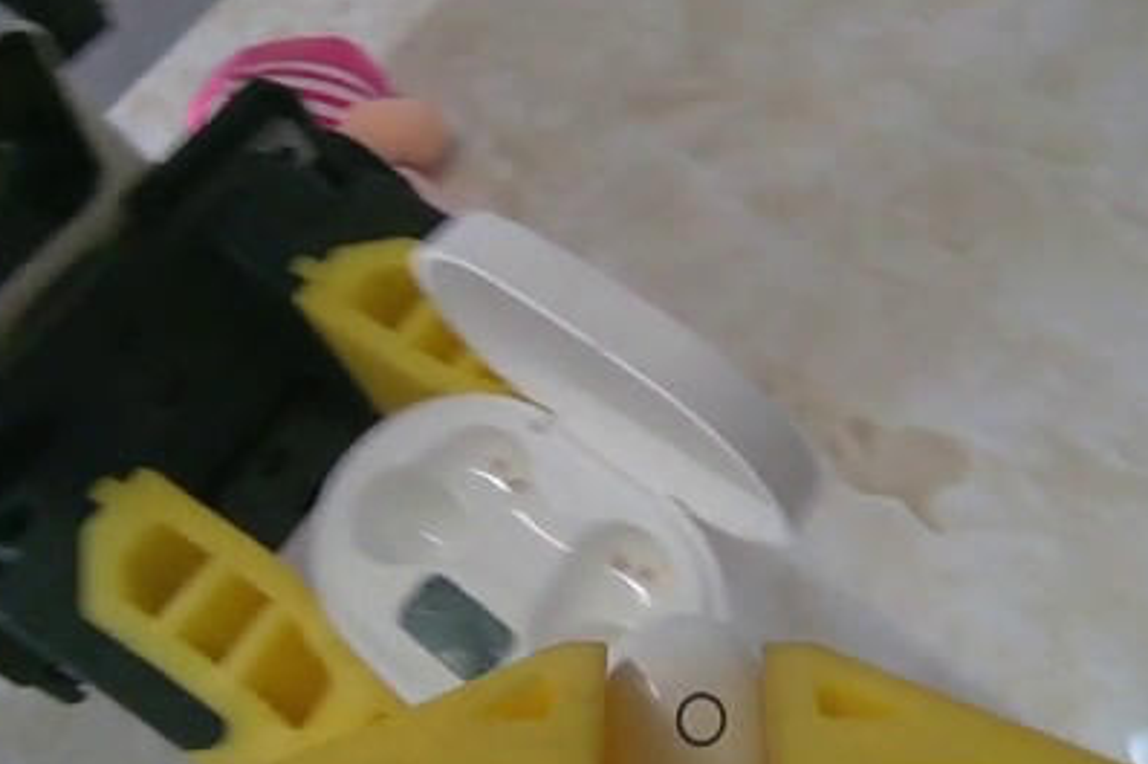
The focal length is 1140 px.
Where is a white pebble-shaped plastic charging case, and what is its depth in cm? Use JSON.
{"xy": [562, 502], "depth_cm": 15.1}
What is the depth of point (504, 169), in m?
0.48
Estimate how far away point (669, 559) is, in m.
0.14
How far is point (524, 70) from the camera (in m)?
0.51
